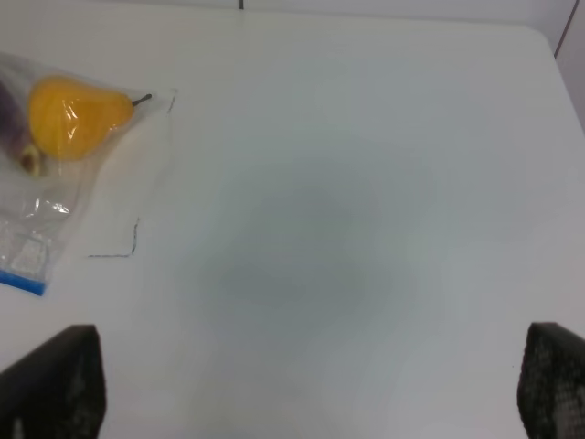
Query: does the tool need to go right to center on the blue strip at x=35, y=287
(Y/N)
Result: N
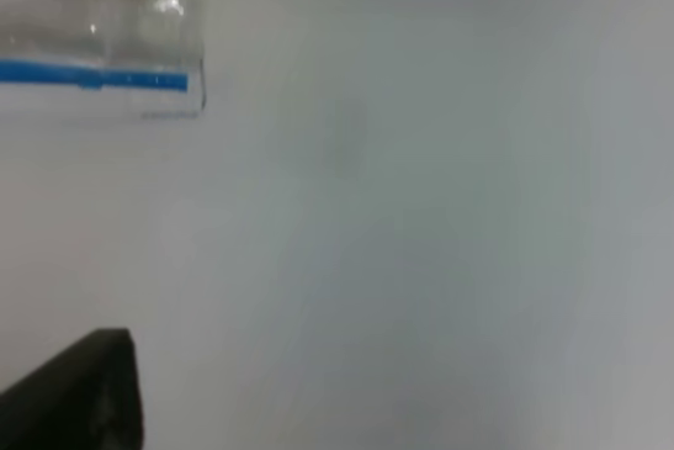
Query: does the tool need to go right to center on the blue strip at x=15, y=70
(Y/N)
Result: N
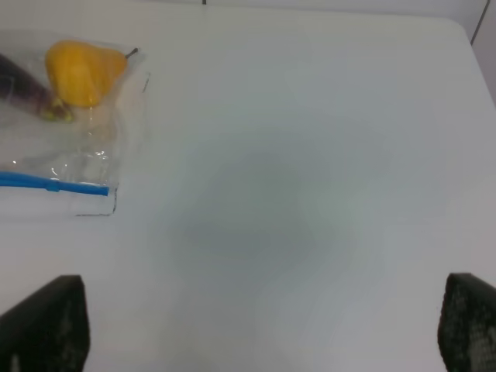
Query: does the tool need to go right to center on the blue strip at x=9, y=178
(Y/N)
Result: N
